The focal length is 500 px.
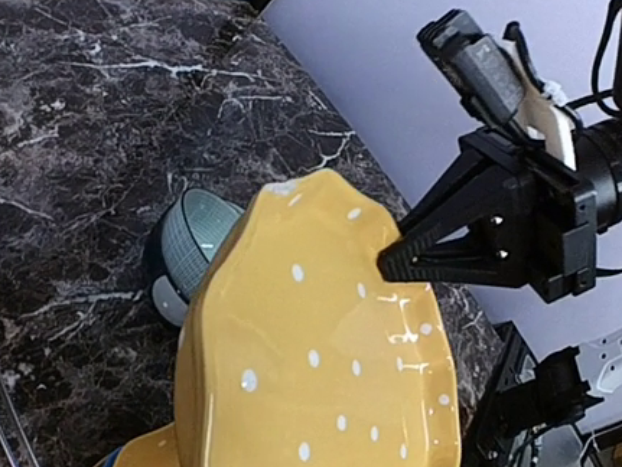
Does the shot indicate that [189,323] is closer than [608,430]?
Yes

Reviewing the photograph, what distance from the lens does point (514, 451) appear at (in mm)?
579

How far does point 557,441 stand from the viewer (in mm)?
696

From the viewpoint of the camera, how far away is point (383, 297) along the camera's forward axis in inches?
9.84

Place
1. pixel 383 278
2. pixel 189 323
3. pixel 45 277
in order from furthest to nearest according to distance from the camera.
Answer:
pixel 45 277
pixel 383 278
pixel 189 323

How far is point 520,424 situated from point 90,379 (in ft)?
1.72

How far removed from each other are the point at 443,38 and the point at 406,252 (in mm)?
106

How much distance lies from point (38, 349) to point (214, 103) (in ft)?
1.19

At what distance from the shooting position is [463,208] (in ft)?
0.76

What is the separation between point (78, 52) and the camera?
0.46m

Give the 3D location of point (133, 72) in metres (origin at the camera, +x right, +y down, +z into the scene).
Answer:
(-0.190, -0.176, 0.495)

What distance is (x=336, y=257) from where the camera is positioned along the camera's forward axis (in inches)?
8.83

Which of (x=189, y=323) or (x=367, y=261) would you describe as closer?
(x=189, y=323)

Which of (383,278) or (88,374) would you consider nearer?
(383,278)

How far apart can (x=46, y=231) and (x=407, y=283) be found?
0.26m

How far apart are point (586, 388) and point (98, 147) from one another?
577 mm

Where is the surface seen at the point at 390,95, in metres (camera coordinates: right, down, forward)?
(0.131, -0.227, 0.791)

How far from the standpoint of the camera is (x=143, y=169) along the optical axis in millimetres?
435

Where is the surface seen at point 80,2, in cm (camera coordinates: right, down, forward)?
(-26.7, -27.6, 49.6)

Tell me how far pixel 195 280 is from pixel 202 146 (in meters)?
0.24

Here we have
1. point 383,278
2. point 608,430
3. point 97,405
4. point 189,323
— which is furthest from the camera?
point 608,430

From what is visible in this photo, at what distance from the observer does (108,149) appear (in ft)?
1.38

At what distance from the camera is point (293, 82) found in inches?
28.12
